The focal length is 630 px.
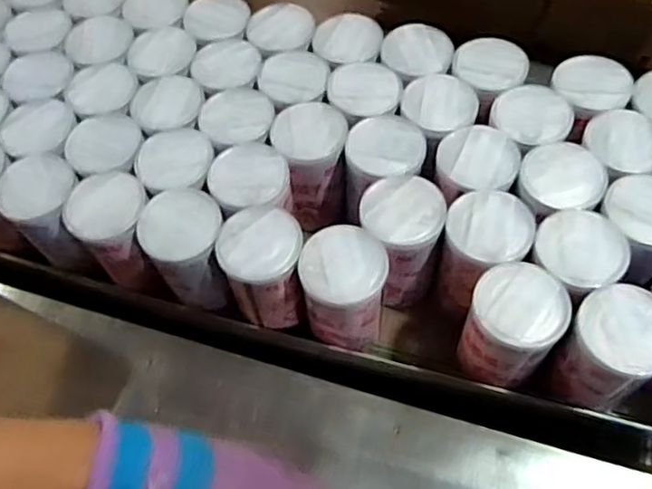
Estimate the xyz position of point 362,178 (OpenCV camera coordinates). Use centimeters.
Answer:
(3.0, -5.4, 51.4)

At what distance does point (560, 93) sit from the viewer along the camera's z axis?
1.752ft

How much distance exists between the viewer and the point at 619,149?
493 mm

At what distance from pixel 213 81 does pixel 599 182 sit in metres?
0.332

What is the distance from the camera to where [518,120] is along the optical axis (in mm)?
519

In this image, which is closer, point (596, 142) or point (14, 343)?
point (596, 142)

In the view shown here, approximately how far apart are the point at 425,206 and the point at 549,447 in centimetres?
22.7

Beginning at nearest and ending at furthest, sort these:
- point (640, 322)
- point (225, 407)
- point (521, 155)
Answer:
point (640, 322) < point (521, 155) < point (225, 407)

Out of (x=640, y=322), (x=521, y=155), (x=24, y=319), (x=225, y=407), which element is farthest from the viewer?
(x=24, y=319)

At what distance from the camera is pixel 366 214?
474 mm

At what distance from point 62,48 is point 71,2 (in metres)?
0.065

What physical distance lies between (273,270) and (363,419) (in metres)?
0.169

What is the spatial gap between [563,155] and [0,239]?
1.583 ft

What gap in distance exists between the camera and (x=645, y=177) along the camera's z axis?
1.573 ft

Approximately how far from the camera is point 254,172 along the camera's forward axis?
1.639ft

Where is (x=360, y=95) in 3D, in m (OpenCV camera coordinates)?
(0.030, -0.128, 0.541)

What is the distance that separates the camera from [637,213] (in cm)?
47.0

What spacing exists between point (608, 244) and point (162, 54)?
1.340 feet

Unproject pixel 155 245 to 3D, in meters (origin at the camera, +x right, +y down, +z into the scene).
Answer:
(-0.129, 0.001, 0.474)

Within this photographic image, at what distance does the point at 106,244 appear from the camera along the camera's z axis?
0.485m

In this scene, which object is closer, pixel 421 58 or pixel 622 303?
pixel 622 303

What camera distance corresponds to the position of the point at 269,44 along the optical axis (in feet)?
1.903

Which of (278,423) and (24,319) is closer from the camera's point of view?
(278,423)
